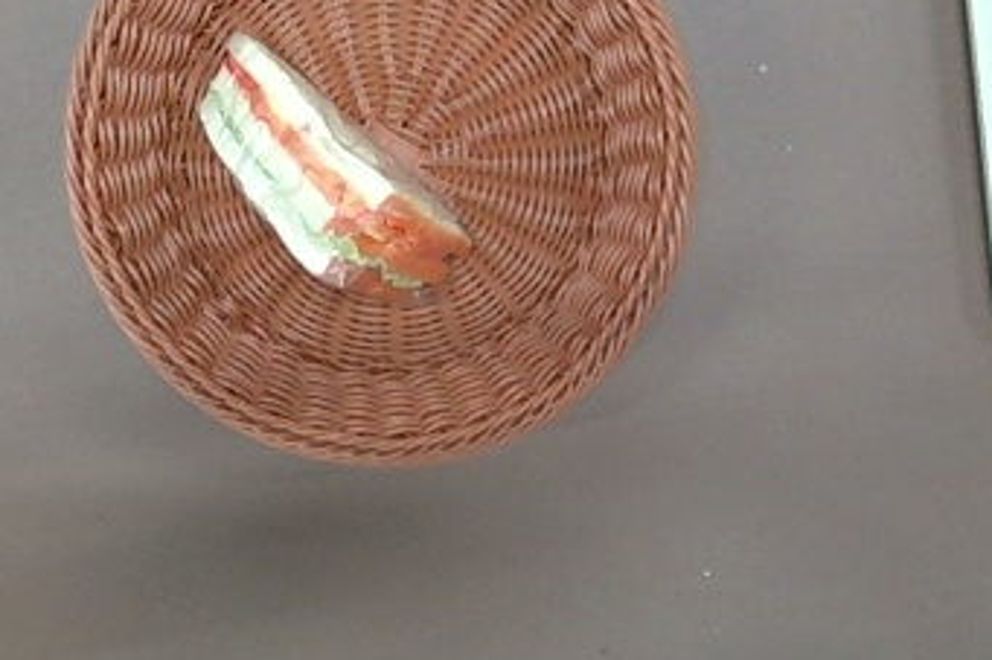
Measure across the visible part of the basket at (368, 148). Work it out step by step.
Actual size ≈ 29.0 cm
Edges: (68, 148), (693, 148)
Size in the image = 693 - 68 = 625 px
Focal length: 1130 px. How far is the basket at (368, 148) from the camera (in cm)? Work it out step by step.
Depth = focal length · actual size / size in the image = 1130 · 29.0 / 625 = 52.4 cm
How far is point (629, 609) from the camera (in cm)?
63.5
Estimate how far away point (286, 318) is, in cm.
58.3
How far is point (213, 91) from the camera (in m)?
0.547
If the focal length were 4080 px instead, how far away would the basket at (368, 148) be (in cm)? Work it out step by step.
Depth = focal length · actual size / size in the image = 4080 · 29.0 / 625 = 189.3 cm
